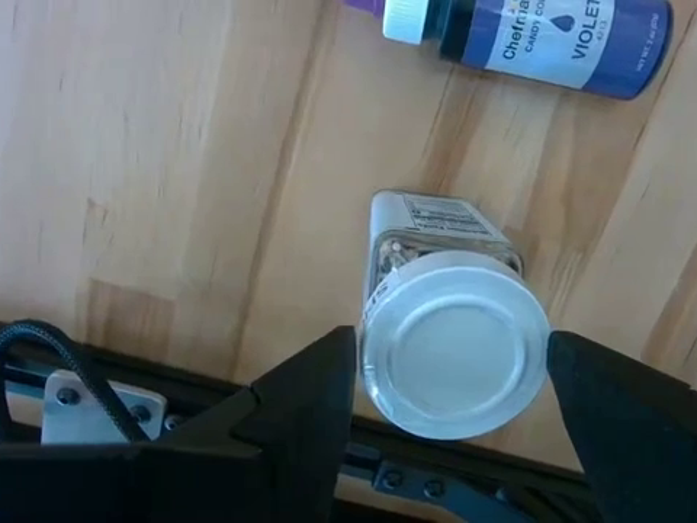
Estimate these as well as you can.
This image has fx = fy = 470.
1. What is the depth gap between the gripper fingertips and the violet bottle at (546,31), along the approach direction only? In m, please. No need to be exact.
0.06
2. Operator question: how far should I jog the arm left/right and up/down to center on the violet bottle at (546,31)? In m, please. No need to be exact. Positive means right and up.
0.03, 0.07
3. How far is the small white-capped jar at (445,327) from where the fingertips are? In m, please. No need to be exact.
0.01
